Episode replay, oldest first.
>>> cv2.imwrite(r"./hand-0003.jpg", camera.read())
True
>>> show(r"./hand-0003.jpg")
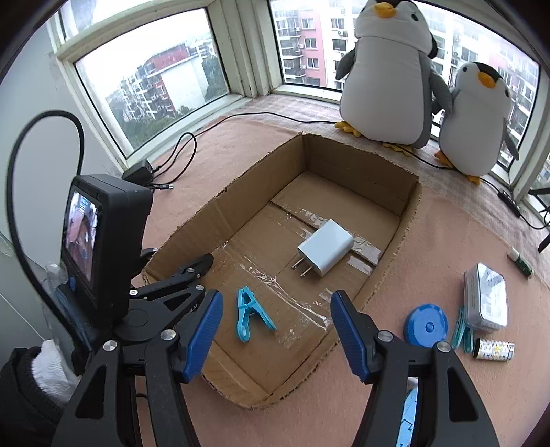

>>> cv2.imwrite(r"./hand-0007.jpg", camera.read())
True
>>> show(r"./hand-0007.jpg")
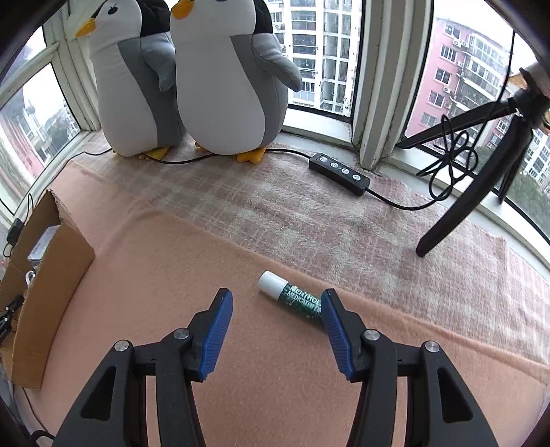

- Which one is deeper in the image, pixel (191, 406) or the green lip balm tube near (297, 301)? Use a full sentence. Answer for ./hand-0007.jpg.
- Between the green lip balm tube near (297, 301) and pixel (191, 406), the one lying at greater depth is the green lip balm tube near (297, 301).
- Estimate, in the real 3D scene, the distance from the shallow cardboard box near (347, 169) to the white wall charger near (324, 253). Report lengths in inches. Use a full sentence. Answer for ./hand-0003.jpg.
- The distance separating the shallow cardboard box near (347, 169) and the white wall charger near (324, 253) is roughly 4.9 in.
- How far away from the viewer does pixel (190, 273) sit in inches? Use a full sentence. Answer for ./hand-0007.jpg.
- The camera sees pixel (190, 273) at a depth of 6.7 in.
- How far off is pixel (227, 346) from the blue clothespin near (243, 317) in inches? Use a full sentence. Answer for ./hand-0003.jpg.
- As the crow flies, the blue clothespin near (243, 317) to pixel (227, 346) is 1.5 in.
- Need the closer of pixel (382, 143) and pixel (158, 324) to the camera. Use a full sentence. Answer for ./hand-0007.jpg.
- Of pixel (382, 143) and pixel (158, 324), the one in front from the camera's view is pixel (158, 324).
